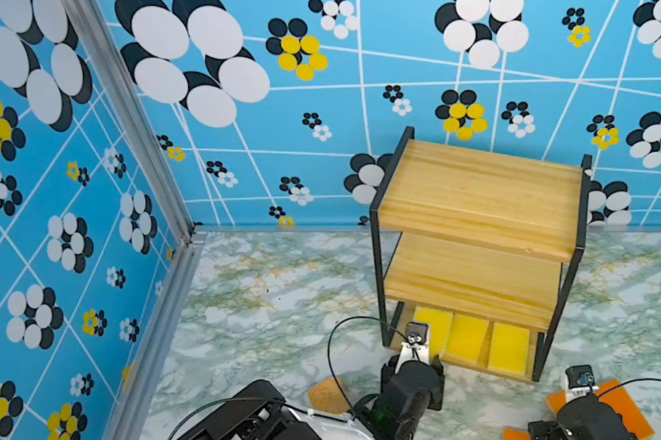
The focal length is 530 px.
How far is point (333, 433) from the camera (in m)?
0.587
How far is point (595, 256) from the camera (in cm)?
117.7
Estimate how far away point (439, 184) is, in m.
0.819
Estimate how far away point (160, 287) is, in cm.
117.7
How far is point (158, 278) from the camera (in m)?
1.170
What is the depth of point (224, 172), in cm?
115.6
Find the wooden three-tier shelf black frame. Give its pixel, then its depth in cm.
(458, 231), 75.2 cm
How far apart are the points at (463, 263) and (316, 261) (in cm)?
38.2
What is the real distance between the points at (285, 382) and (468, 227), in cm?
46.8
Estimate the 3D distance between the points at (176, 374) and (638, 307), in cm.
92.0
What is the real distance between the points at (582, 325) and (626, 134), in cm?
39.7
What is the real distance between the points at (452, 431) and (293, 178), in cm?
63.5
